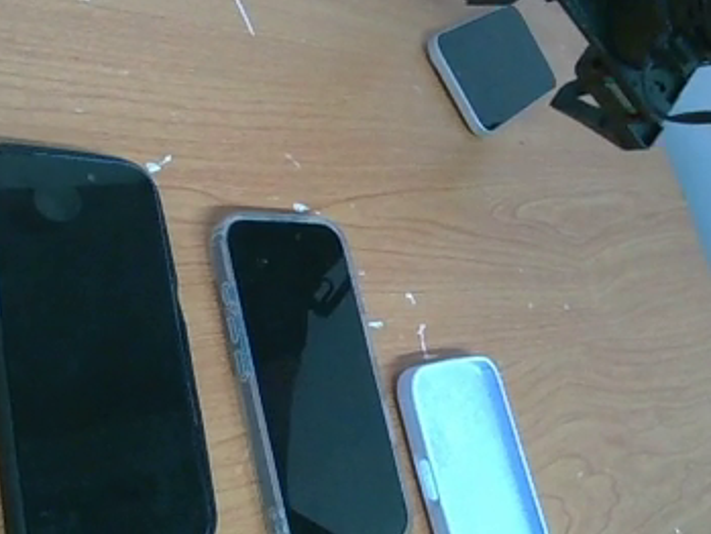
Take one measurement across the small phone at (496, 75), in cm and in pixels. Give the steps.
Physical size ~ 7.1 cm
Edges: (466, 21), (518, 113)
Size in pixels = sqrt((518 - 466)**2 + (113 - 21)**2) = 106 px
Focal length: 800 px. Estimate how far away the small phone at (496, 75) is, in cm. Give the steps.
Depth = focal length * physical size / size in pixels = 800 * 7.1 / 106 = 53.6 cm
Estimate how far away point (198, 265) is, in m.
0.33
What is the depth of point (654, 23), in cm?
38.5
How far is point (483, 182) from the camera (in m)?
0.50
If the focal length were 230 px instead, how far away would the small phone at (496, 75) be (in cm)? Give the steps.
Depth = focal length * physical size / size in pixels = 230 * 7.1 / 106 = 15.4 cm
